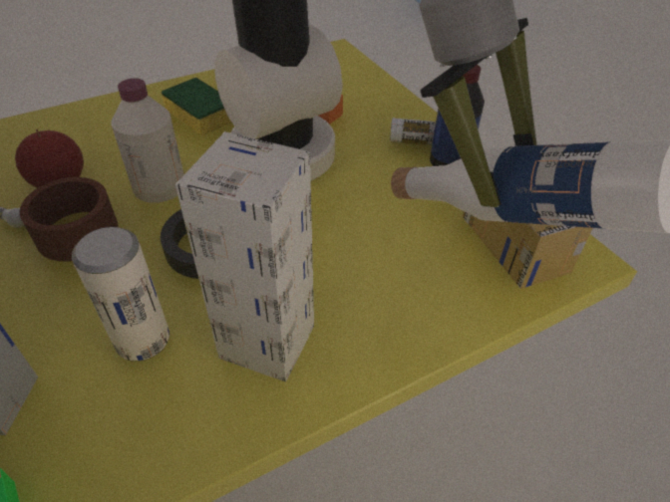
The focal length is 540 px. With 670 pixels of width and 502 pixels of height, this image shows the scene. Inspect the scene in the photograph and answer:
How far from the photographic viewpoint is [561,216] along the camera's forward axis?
38.7cm

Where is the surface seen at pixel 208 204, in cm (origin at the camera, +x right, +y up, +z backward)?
(-8.7, 3.2, -37.6)

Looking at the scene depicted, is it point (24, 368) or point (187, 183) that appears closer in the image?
point (187, 183)

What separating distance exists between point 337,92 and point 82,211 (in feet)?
1.149

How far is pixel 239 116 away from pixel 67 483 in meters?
0.438

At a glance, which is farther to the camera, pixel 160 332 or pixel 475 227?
pixel 475 227

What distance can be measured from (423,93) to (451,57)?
0.036m

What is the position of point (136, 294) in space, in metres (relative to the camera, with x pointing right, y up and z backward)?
(-0.170, -0.037, -0.464)

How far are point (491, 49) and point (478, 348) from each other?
295 mm

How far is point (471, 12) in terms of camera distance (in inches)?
13.70

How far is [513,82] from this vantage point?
418mm

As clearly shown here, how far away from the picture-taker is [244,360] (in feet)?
1.675

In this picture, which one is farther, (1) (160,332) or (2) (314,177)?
(2) (314,177)

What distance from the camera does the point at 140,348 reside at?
19.96 inches

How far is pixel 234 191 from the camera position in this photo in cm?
36.8

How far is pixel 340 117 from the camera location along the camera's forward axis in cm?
83.4

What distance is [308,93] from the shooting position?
0.651m
